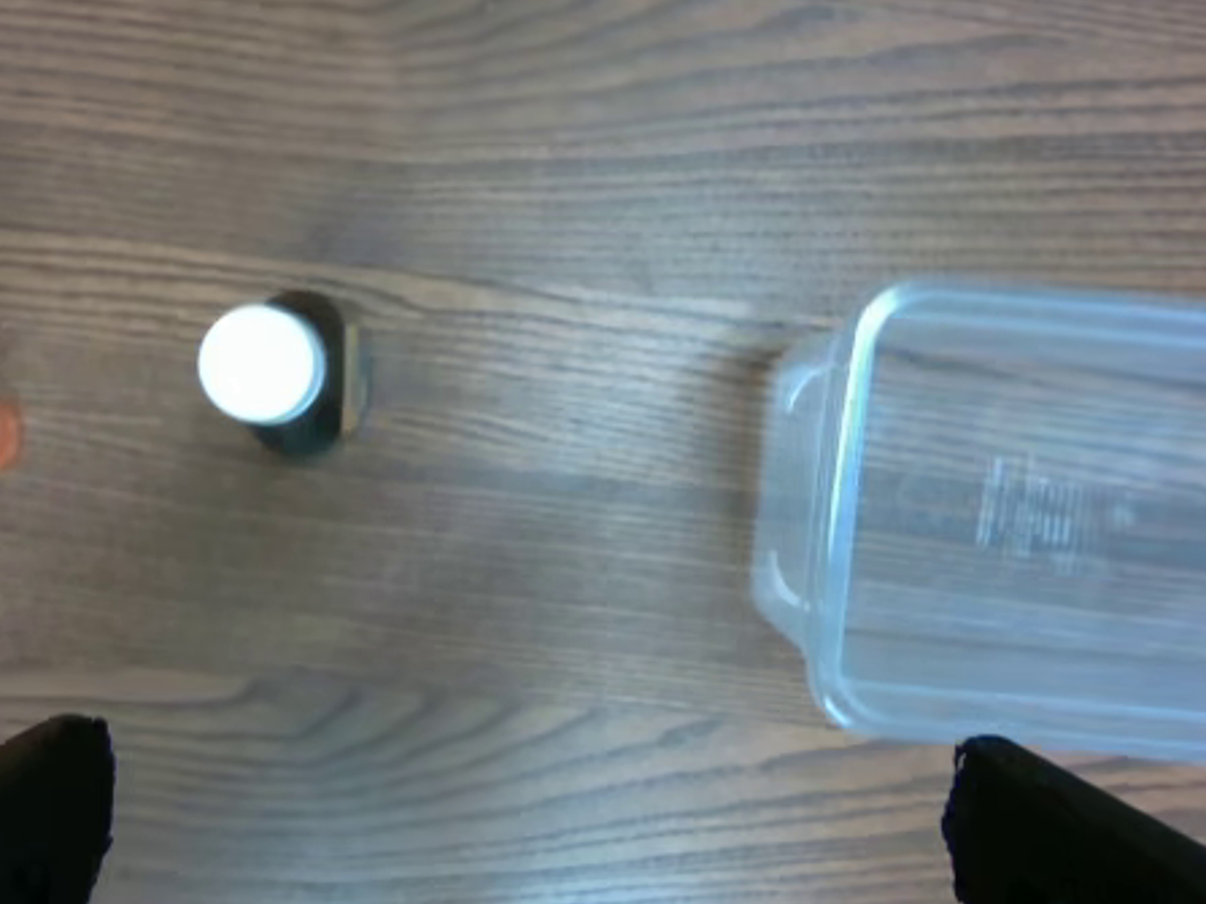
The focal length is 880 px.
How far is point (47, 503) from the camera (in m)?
0.330
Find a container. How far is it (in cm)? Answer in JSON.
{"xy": [1072, 565], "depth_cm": 35.2}
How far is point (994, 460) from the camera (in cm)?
34.8
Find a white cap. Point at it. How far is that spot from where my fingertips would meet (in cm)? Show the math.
Where the fingertips would meet: pixel (518, 765), depth: about 9.5 cm
White cap: pixel (263, 349), depth: about 22.4 cm
Ahead = object depth - fingertip depth = 22.4 - 9.5 = 12.9 cm
Right of the fingertips: about -6.7 cm
Down from the fingertips: about -6.1 cm
Distance = sqrt(ahead^2 + right^2 + down^2) = sqrt(12.9^2 + (-6.7)^2 + (-6.1)^2) = 15.8 cm
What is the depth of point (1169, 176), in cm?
34.9
